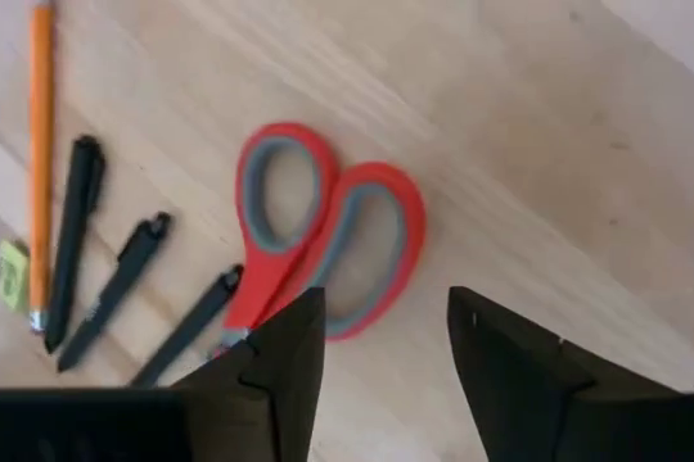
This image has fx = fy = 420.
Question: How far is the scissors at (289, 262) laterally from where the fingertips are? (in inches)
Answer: Left 1.2in

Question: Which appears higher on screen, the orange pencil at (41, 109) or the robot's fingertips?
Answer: The orange pencil at (41, 109)

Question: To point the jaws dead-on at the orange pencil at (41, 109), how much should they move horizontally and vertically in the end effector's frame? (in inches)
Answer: Left 5.7in / up 1.7in

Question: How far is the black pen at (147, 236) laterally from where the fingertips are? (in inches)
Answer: Left 3.7in

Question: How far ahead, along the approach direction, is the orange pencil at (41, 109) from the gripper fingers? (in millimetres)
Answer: 95mm

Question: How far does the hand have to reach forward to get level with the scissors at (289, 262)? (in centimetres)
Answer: 4.1cm

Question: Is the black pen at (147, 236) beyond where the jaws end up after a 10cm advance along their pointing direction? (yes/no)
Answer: No

